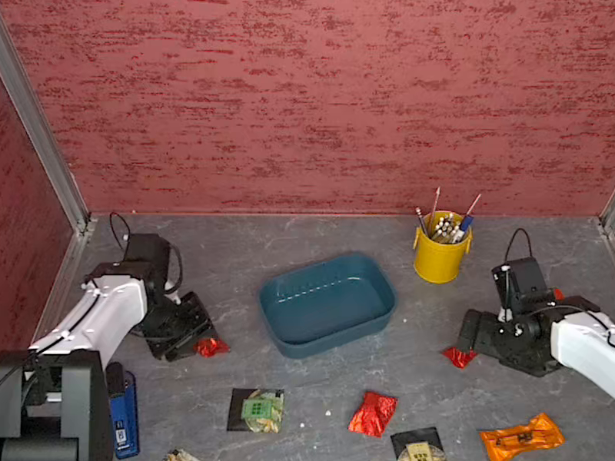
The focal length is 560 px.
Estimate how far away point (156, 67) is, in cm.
99.0
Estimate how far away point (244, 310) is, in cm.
108.1
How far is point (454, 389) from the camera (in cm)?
97.6
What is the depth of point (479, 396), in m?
0.965
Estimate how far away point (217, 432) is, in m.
0.924
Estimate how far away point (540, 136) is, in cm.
109.6
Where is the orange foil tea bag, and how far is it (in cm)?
(540, 432), 90.3 cm
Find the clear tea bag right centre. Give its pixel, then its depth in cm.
(421, 460), 88.9 cm
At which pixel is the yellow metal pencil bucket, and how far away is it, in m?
(439, 241), 1.033 m
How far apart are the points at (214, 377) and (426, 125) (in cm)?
62.5
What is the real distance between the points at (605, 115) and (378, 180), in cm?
45.4
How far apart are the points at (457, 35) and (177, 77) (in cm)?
49.6
